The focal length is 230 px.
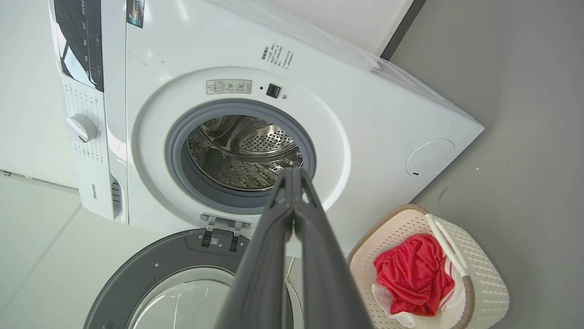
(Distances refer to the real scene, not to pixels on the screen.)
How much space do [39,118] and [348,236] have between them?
1350 mm

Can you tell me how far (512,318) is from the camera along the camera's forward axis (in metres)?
0.372

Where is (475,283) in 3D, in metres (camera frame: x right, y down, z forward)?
(0.281, 0.183, 0.327)

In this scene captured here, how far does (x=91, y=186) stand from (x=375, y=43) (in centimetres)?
105.2

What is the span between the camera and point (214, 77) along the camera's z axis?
1.309ft

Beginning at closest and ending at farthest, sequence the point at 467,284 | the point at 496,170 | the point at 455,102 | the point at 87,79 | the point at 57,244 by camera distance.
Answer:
the point at 467,284, the point at 87,79, the point at 496,170, the point at 455,102, the point at 57,244

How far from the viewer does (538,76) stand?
42.8 cm

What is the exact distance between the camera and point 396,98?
42.0 centimetres

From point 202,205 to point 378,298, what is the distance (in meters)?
0.504

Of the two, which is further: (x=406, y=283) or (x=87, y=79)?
(x=406, y=283)

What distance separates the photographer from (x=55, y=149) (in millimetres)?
1021

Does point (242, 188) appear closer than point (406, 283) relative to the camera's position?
No

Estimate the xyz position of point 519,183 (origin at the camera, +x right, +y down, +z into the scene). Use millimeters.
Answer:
(448, 41, 419)

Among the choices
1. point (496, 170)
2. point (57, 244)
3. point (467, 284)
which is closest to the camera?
point (467, 284)

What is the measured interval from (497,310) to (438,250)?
0.455 ft

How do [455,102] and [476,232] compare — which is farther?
[455,102]

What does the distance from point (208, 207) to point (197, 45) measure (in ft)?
1.363

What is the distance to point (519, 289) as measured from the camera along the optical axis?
374mm

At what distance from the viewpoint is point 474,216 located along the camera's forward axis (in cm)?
48.3

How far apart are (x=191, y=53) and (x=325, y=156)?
331 mm

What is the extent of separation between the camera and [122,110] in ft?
1.369

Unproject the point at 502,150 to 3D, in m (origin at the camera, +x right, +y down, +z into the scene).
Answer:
(0.453, -0.026, 0.463)

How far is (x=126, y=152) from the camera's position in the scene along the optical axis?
0.473 meters
